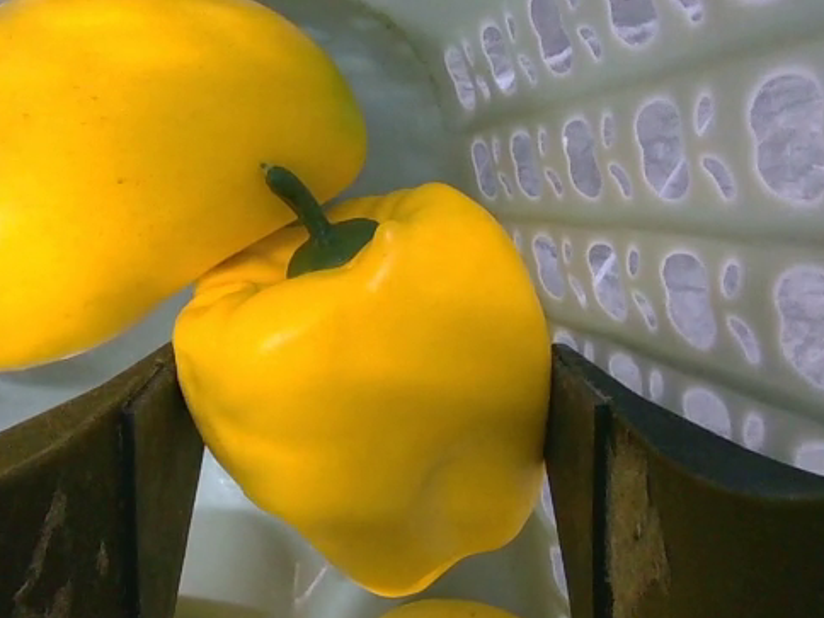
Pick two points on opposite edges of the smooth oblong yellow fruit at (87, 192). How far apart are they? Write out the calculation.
Physical size ≈ 6.0 cm
Opposite edges: (15, 0), (136, 320)
Size in the image = √((136 - 15)² + (320 - 0)²) = 342 px
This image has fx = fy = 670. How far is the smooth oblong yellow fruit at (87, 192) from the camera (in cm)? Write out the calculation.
Depth = focal length · physical size / size in the image = 670 · 6.0 / 342 = 11.8 cm
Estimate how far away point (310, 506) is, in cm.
11.5
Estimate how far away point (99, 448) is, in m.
0.091
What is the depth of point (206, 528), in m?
0.182
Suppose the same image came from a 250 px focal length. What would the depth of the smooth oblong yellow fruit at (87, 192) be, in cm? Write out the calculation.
Depth = focal length · physical size / size in the image = 250 · 6.0 / 342 = 4.4 cm
